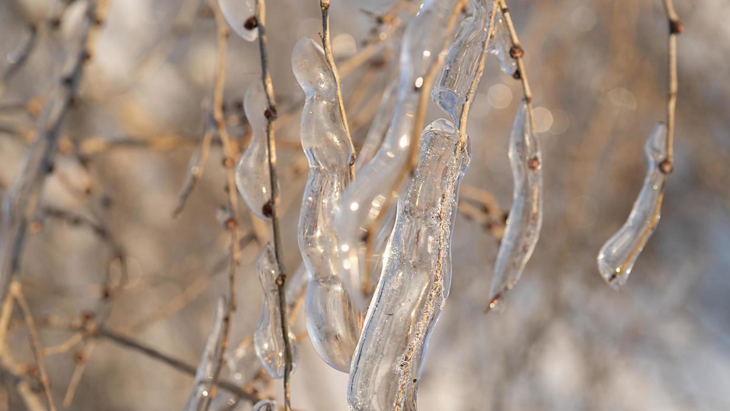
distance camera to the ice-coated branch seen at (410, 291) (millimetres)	188
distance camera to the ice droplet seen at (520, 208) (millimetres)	240
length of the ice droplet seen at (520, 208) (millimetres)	43
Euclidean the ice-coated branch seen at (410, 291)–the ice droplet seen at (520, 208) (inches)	2
